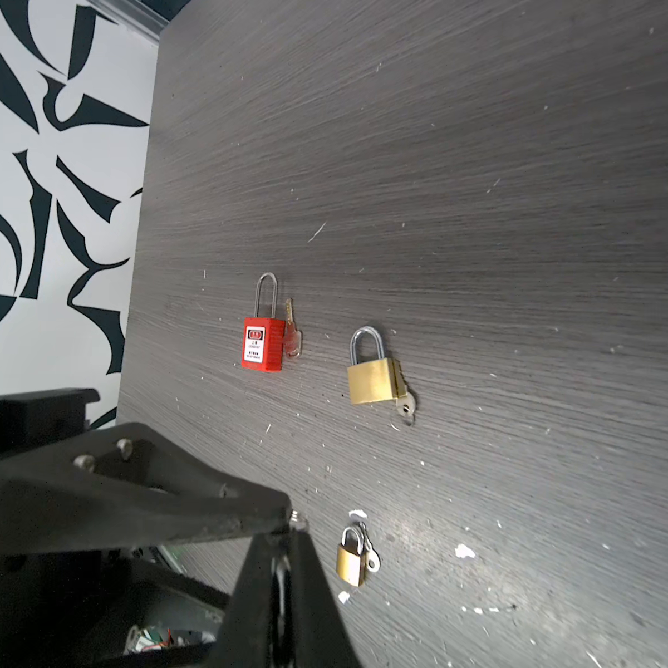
(1) Would the gripper fingertips be able to reach the red padlock at (263, 330) by moving at most 60 centimetres in a straight line?
(a) No (b) Yes
Solution: (b) Yes
(2) Up or down: which image direction moves the gripper away from the brass padlock at (348, 560)?
(a) down (b) up
Solution: (b) up
(3) gripper too close to the brass padlock at (348, 560). which way should it move sideways, left or right?
(a) left (b) right
Solution: (a) left
